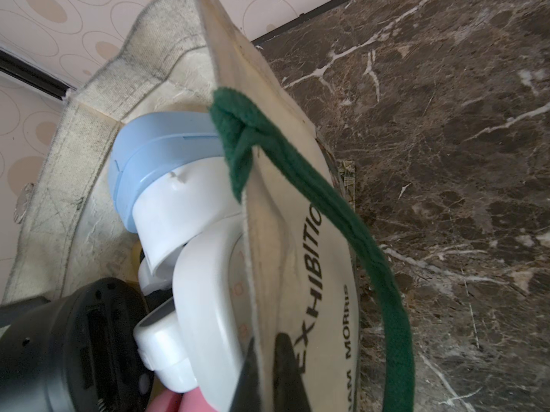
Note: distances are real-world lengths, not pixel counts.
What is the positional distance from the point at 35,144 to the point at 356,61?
73.1cm

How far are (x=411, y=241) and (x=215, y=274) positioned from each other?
0.218m

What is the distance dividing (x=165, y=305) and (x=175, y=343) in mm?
24

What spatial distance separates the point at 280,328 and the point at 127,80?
0.497ft

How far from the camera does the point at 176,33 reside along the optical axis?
0.425 ft

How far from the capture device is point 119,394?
0.448 feet

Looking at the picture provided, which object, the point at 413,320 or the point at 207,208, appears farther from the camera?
the point at 413,320

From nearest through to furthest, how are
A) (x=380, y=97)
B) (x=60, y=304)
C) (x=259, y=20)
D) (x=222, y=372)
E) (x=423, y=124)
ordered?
1. (x=222, y=372)
2. (x=60, y=304)
3. (x=423, y=124)
4. (x=380, y=97)
5. (x=259, y=20)

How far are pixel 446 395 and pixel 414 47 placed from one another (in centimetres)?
32.2

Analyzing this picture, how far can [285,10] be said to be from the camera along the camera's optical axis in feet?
1.400

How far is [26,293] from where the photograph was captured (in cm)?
18.0

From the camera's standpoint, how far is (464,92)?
25.9 centimetres

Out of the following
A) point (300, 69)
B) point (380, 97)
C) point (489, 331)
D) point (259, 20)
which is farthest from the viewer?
point (259, 20)

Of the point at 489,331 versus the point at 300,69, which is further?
the point at 300,69

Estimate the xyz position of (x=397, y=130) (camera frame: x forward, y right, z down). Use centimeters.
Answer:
(28.5, 13.3, -7.7)

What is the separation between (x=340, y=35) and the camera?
1.158 ft

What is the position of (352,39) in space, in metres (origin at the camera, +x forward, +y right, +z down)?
(0.341, 0.102, -0.205)

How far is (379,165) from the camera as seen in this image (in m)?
0.286

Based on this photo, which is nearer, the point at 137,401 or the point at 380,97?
the point at 137,401

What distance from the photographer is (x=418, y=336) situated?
0.236 meters

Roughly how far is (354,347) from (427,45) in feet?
1.005

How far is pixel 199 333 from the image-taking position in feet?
0.335

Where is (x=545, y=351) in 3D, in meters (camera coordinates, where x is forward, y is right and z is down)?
(0.195, 0.197, 0.099)
